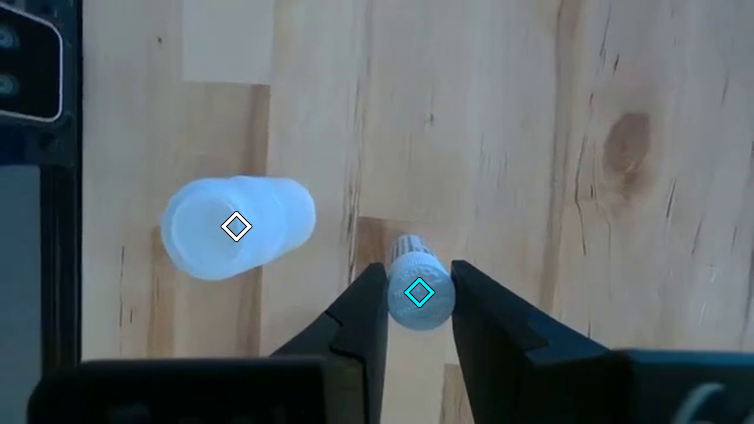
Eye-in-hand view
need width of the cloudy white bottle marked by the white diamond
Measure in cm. 3.0 cm
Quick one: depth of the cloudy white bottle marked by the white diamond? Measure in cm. 11.1 cm
